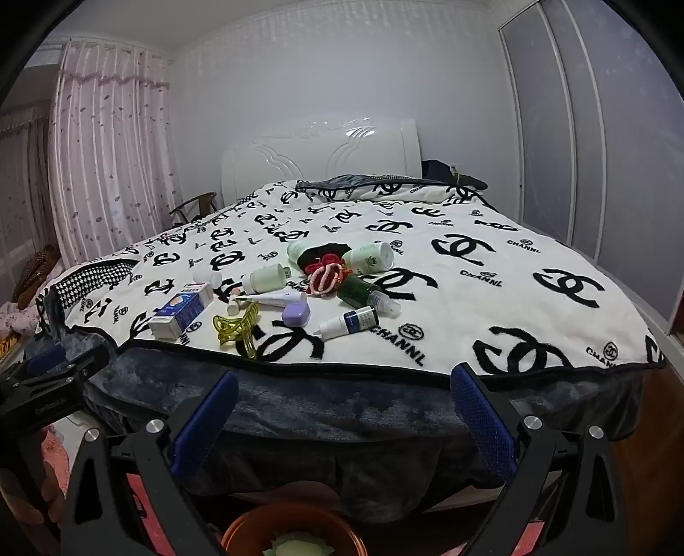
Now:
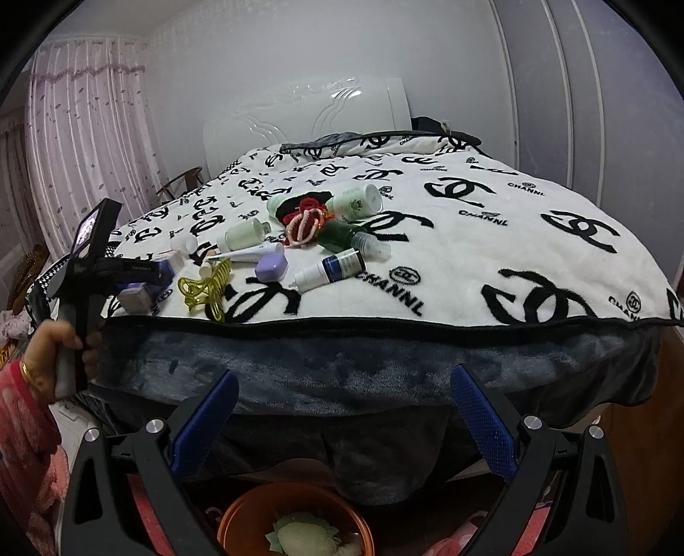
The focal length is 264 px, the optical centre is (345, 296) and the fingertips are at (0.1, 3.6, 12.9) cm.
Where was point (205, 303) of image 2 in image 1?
[236, 340]
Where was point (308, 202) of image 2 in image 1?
[330, 257]
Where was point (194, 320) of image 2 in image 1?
[229, 355]
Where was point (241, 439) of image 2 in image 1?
[261, 459]
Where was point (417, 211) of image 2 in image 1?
[423, 270]
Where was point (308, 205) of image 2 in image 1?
[329, 259]
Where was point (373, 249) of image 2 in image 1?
[386, 307]
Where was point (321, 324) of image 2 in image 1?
[343, 369]
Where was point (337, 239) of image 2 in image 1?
[355, 294]
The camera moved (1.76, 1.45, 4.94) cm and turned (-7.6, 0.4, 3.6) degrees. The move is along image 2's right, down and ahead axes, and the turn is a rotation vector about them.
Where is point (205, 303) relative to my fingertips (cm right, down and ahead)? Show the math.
Same point in image 1: (236, 340)
Lens distortion: too large to triangulate
Estimated depth: about 25.4 cm
Right of the camera: about -14.9 cm
Down from the camera: about 0.7 cm
From the fingertips = (right, down, depth) - fingertips = (-14.9, 0.7, 25.4) - (0.1, 3.6, 12.9) = (-15.0, -2.9, 12.5) cm
Is that point where the fingertips would close? no
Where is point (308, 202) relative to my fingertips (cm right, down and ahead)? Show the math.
Same point in image 1: (330, 257)
Lens distortion: too large to triangulate
Estimated depth: about 31.4 cm
Right of the camera: about -4.5 cm
Down from the camera: about -11.9 cm
From the fingertips = (right, down, depth) - fingertips = (-4.5, -11.9, 31.4) - (0.1, 3.6, 12.9) = (-4.6, -15.5, 18.5) cm
Is that point where the fingertips would close? no
